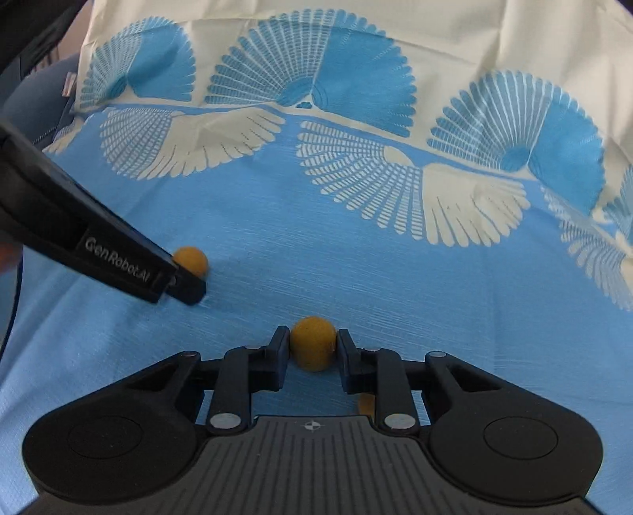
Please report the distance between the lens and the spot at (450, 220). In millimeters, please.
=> approximately 238 mm
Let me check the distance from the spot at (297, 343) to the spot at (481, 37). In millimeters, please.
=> approximately 390 mm
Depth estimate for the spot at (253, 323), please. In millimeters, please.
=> approximately 169 mm
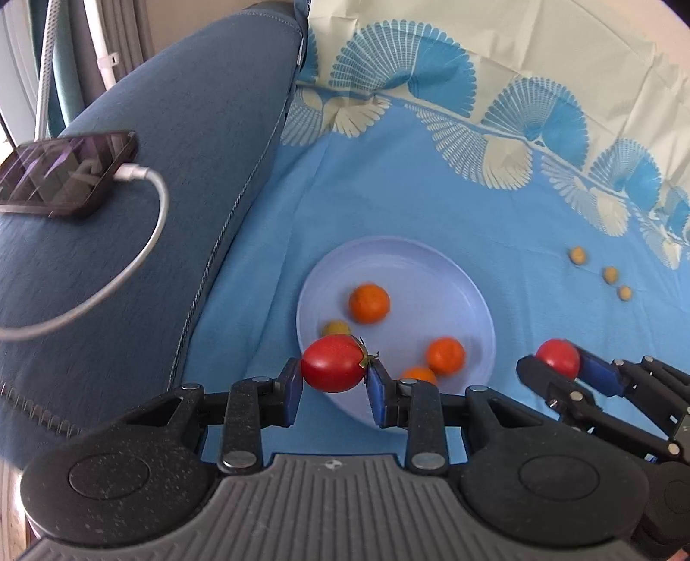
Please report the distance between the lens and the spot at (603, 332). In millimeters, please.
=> approximately 341 mm
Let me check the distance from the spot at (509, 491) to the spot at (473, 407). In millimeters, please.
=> approximately 38 mm
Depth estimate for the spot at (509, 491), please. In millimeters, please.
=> approximately 46 mm
